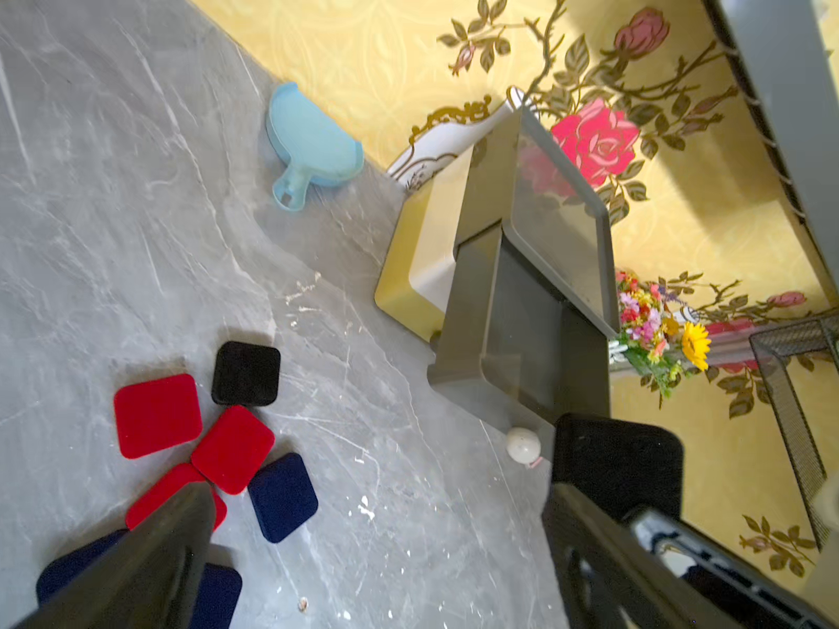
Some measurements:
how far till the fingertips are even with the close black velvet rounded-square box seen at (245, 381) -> 205 mm
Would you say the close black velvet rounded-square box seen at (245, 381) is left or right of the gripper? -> Left
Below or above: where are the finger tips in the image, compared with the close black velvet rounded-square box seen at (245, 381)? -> Below
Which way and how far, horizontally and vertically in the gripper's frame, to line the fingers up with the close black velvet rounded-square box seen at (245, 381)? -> Left: 121 mm, down: 123 mm
